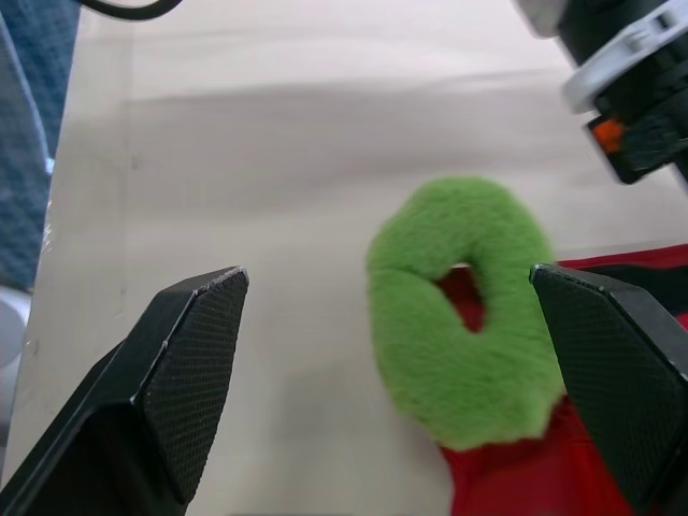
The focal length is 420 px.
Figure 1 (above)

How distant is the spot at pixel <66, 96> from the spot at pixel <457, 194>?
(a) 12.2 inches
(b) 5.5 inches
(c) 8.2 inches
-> c
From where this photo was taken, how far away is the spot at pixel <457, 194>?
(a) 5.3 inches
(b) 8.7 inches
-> a
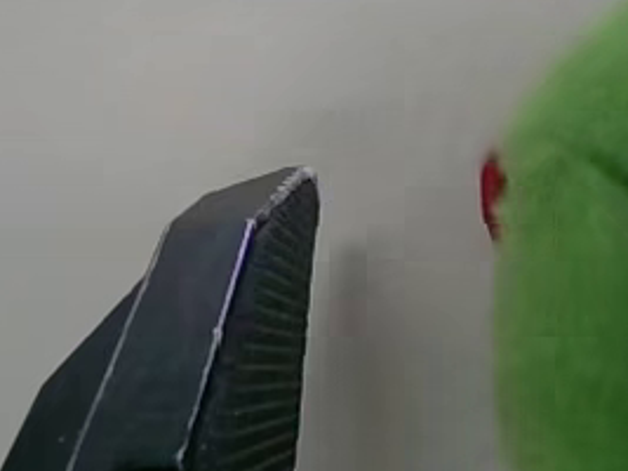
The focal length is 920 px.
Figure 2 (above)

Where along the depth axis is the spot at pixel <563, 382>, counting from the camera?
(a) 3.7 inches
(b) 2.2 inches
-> a
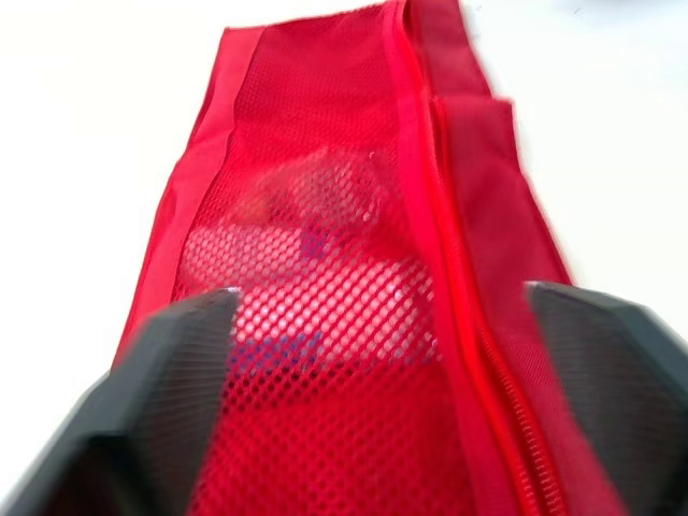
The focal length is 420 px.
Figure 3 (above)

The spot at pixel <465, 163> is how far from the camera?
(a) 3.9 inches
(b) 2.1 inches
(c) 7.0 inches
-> c
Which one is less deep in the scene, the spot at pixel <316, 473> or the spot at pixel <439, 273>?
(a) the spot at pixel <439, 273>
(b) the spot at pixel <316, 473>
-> b
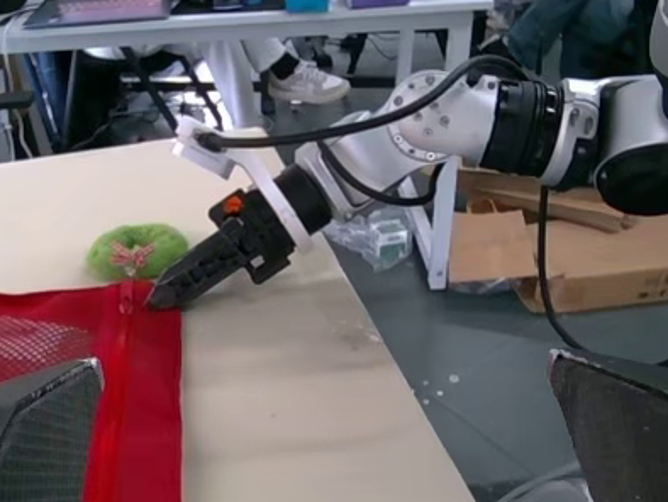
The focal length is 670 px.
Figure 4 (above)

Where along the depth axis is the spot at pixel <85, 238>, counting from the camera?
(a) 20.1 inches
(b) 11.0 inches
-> a
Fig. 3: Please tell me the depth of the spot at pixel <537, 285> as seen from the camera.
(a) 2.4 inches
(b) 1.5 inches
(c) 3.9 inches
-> c
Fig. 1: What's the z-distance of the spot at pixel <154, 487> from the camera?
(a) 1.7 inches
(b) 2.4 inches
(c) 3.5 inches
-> b
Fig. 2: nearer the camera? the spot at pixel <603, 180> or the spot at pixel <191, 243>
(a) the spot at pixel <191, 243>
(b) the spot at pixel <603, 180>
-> a
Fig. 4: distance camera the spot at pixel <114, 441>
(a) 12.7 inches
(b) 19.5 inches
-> a
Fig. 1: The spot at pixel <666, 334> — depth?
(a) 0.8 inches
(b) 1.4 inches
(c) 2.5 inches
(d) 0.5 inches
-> c
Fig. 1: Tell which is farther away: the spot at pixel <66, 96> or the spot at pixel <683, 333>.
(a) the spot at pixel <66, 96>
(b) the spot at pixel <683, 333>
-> a
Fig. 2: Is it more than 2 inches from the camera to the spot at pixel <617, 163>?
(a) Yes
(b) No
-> a
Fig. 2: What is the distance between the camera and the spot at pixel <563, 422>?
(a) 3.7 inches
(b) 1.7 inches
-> a
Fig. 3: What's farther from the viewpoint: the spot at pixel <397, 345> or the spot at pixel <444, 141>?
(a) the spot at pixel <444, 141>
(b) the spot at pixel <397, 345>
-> a
